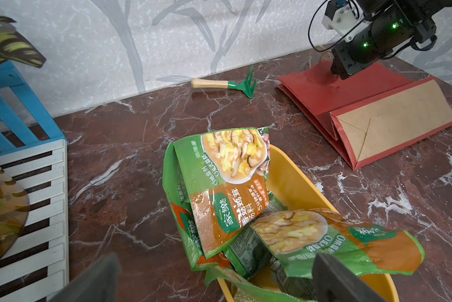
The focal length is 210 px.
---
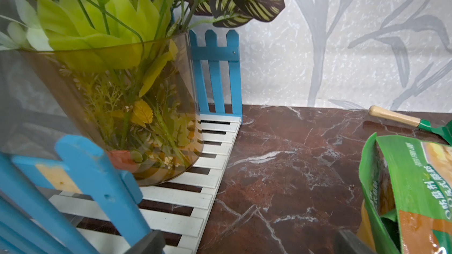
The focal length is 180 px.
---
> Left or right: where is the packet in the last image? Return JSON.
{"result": "right"}
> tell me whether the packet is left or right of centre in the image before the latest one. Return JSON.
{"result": "right"}
